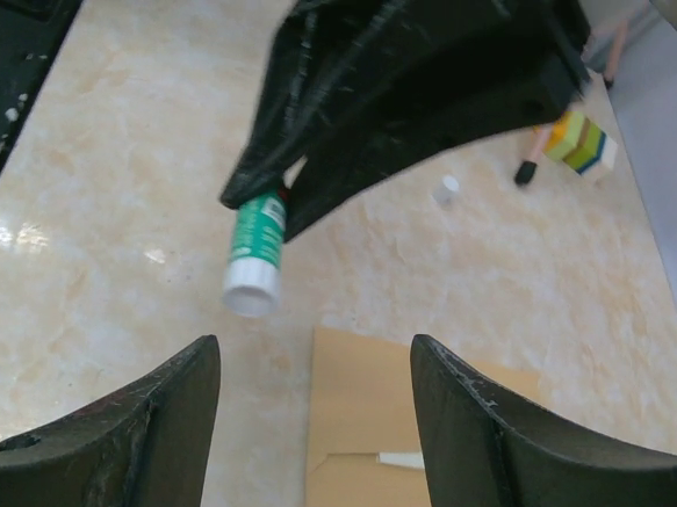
**Question:** Ignore everything else; how wide is the glue stick at pixel x=251, y=284? Report lengths in cm. A rough figure will do. Spell it out.
**Answer:** two centimetres

**Question:** Distance of the small white cylinder at pixel x=446, y=192 from the lens? Report lengths in cm. A rough figure will do. Spell it out.
**Answer:** fifty centimetres

**Question:** Depth to the glue stick at pixel x=251, y=284, please. Report lengths in cm. A rough figure will do. Spell it out.
**Answer:** seventeen centimetres

**Question:** How far from the camera would you say the envelope at pixel x=364, y=493 is? Report lengths in cm. A rough figure will do. Spell it out.
**Answer:** thirty-four centimetres

